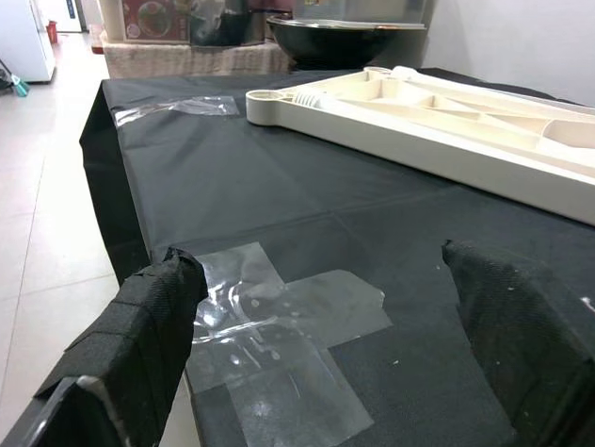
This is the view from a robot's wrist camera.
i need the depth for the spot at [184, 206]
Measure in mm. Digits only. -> 334
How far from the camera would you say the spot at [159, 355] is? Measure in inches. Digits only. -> 3.0
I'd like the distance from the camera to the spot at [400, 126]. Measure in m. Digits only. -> 0.431
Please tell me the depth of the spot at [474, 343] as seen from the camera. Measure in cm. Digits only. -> 8.7
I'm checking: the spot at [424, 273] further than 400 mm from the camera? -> Nope.
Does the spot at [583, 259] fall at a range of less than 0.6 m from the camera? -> Yep.
